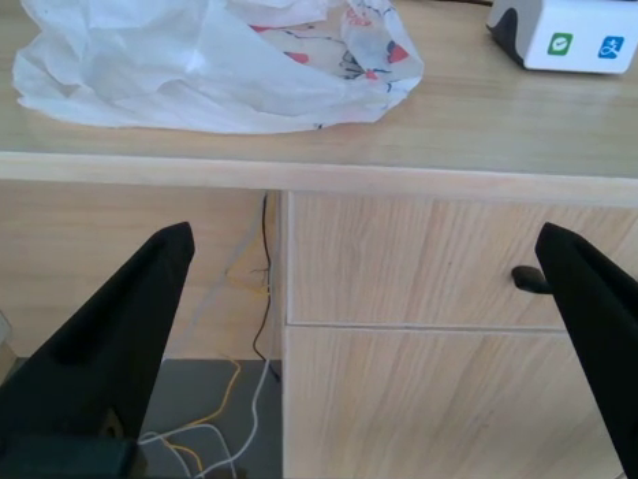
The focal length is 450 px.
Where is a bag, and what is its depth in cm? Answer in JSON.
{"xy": [164, 63], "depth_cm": 26.3}
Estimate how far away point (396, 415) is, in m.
0.46
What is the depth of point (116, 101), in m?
0.26
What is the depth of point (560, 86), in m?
0.37
